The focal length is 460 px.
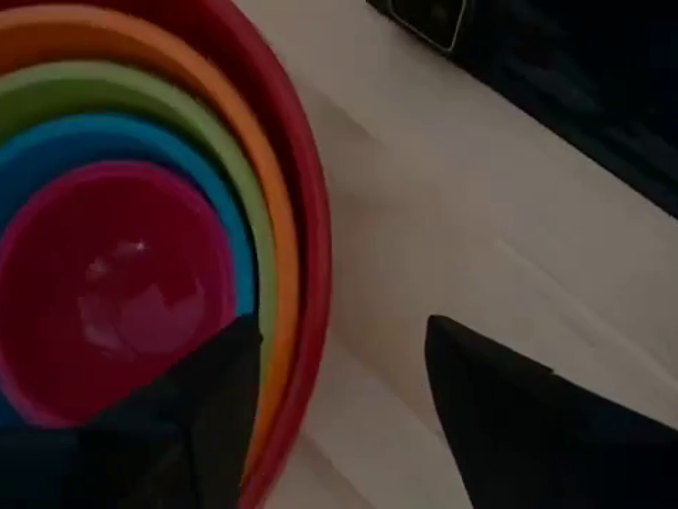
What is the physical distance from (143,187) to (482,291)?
16.1 centimetres

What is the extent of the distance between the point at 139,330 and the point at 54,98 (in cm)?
10.8

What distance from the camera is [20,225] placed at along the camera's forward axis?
0.620ft

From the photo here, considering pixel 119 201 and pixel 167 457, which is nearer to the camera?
pixel 167 457

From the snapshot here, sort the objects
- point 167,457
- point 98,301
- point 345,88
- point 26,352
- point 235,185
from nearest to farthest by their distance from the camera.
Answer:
point 167,457
point 235,185
point 26,352
point 98,301
point 345,88

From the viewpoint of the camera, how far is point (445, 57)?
0.770 feet

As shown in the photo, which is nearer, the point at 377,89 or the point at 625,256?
the point at 625,256

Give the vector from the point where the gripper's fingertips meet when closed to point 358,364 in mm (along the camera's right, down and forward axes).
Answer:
(5, 34, 115)

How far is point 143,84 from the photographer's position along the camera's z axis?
16.5cm

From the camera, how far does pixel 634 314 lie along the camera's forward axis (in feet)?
0.688

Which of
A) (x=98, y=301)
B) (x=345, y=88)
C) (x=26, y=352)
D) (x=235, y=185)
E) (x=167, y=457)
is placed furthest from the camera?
(x=345, y=88)

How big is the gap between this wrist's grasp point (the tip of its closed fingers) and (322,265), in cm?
2.7

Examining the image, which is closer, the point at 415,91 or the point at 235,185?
the point at 235,185

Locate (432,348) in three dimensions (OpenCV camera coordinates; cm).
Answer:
(2.1, 2.1, 10.3)

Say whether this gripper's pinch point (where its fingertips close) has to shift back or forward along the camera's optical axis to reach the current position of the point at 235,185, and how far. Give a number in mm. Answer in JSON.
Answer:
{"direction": "forward", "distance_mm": 52}

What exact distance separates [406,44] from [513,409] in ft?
0.709

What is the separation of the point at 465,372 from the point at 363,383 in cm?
14.3

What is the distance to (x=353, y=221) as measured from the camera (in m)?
0.234

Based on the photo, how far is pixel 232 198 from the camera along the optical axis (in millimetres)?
162

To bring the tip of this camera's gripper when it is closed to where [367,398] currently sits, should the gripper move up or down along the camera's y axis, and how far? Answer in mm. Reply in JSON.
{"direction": "down", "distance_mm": 49}

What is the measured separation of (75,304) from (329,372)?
12.8 cm

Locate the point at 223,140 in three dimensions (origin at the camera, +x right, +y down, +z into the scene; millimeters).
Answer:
(-40, -39, 156)

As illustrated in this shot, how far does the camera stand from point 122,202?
199mm

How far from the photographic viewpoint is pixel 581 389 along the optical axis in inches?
2.86

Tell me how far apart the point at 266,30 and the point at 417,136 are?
0.105 m

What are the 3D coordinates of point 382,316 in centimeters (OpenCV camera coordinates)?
(2.1, 3.0, 22.6)

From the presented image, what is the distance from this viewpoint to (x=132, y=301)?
0.217 m
